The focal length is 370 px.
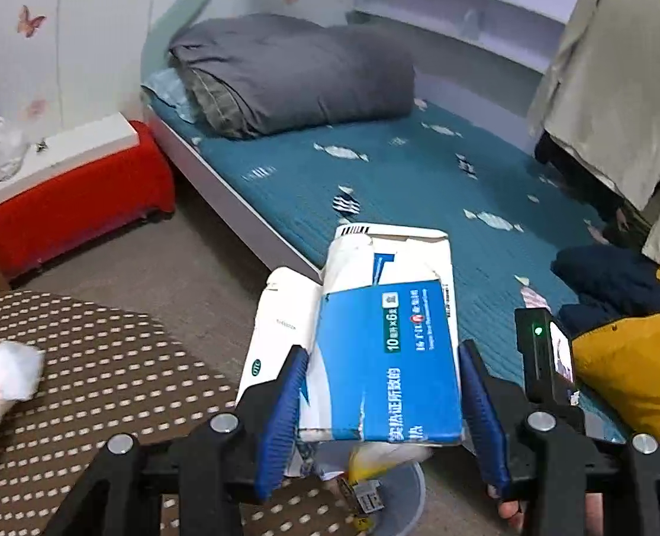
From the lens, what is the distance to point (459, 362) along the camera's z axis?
0.338 ft

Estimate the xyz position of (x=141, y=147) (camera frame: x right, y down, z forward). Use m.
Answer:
(-0.672, -0.407, 1.101)

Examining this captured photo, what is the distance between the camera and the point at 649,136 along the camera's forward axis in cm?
52.6

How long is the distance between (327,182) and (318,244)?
22.6 cm

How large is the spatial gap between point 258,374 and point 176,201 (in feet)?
4.87

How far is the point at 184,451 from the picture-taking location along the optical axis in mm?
70

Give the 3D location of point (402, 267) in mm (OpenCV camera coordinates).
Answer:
(26, 0, 129)

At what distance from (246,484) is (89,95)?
1.57 metres

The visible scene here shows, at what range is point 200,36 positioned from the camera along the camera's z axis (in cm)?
108.7

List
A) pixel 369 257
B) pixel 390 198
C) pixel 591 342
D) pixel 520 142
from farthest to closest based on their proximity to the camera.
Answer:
pixel 520 142, pixel 390 198, pixel 591 342, pixel 369 257

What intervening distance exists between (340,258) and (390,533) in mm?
730

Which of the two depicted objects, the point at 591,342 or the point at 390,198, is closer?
the point at 591,342

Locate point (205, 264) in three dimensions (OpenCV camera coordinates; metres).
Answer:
(-0.429, -0.011, 1.198)

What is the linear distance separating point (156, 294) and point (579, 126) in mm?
1285

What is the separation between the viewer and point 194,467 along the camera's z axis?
6.5cm

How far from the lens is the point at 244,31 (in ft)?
3.79

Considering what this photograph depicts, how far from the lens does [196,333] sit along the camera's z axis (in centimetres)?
99.4

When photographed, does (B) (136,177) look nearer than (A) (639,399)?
No

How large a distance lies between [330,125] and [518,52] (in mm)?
848

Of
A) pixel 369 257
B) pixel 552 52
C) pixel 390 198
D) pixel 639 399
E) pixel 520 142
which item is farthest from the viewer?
pixel 520 142

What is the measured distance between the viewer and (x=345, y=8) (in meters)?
1.62

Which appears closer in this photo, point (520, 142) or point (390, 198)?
point (390, 198)

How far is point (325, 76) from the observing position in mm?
1108
